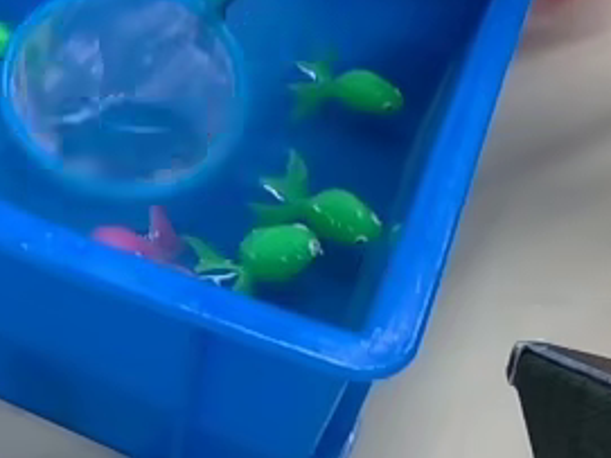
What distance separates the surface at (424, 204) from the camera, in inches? 7.4 inches
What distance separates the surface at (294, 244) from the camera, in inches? 9.4 inches
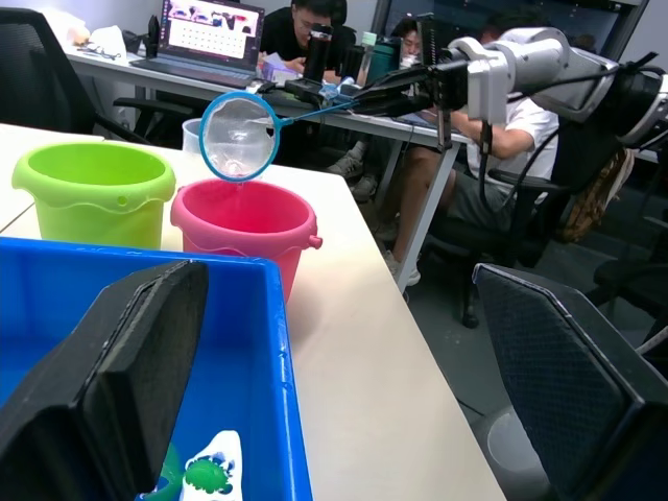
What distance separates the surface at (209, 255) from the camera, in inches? 11.1 inches
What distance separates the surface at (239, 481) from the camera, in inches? 8.1 inches
